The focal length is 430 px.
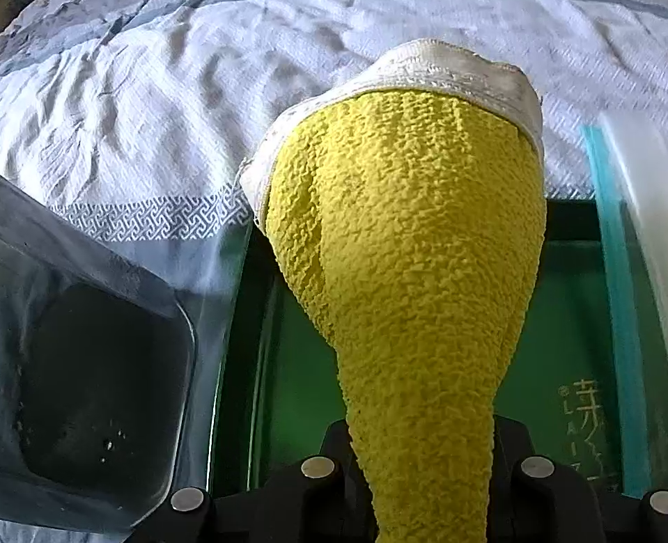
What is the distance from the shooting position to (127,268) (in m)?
0.181

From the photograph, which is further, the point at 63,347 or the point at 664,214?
the point at 664,214

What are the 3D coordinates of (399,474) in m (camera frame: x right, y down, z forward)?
(0.010, 0.034, 0.066)

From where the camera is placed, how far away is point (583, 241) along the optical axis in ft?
0.626

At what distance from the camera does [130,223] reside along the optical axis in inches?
9.81

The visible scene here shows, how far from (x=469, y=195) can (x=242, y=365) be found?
124 mm

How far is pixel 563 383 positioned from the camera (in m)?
0.160

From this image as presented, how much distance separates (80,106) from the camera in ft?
1.118

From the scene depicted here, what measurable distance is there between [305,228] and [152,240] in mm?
179

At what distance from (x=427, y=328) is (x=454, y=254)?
0.015m

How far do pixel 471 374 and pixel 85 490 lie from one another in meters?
0.142

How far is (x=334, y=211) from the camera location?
88 mm

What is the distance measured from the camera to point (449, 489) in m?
0.063

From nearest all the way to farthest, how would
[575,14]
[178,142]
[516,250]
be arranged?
[516,250]
[178,142]
[575,14]

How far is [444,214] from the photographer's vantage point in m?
0.079

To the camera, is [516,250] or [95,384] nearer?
[516,250]

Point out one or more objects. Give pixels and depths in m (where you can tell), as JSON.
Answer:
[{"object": "smoky translucent plastic bin", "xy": [24, 351]}, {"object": "cream cuff", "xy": [425, 68], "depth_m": 0.100}]

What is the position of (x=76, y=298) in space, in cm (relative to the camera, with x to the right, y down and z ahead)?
(-9.2, 0.9, 13.2)
